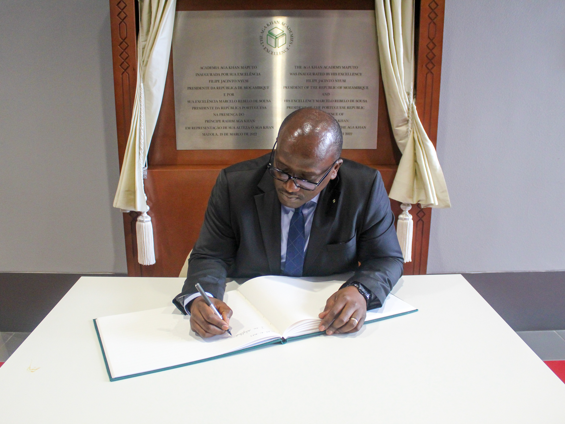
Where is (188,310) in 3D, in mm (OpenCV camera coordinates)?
(-293, 307, 1288)

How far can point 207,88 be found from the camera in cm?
236

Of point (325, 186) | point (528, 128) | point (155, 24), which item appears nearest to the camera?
point (325, 186)

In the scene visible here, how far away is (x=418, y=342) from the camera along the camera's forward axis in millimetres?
1179

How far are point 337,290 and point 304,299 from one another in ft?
0.43

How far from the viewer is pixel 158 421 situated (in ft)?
2.87

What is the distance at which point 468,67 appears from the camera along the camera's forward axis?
8.24 ft

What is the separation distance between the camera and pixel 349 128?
8.03 ft

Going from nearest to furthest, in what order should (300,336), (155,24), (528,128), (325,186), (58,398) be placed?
1. (58,398)
2. (300,336)
3. (325,186)
4. (155,24)
5. (528,128)

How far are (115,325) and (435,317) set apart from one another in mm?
981

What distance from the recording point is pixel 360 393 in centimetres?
97

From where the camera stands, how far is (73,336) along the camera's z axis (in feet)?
3.88

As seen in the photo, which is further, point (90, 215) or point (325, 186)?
point (90, 215)

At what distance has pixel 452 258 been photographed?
9.22 feet

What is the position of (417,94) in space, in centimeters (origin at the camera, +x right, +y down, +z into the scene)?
(75, -65, 232)

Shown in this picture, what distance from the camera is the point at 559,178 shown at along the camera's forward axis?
2703mm

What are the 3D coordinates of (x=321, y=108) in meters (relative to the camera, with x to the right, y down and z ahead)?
(0.23, -0.61, 2.43)

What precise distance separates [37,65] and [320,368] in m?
2.41

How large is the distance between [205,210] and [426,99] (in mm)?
1370

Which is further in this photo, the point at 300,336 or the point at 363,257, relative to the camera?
the point at 363,257

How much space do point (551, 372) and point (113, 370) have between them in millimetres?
1083

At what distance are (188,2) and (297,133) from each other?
1.44m

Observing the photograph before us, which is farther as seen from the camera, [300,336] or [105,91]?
[105,91]
